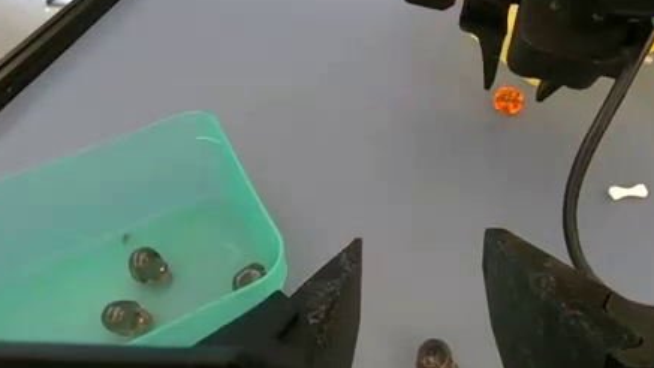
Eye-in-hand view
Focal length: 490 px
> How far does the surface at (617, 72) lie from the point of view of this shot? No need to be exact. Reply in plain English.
Approximately 22 cm.
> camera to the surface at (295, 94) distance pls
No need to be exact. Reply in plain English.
39 cm from the camera.
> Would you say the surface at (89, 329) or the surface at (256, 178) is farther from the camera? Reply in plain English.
Farther: the surface at (256, 178)
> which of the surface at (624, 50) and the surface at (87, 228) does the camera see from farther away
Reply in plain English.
The surface at (87, 228) is more distant.
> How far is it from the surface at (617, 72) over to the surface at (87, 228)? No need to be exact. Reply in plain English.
Straight line: 31 cm.
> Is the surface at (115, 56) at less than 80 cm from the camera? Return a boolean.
true
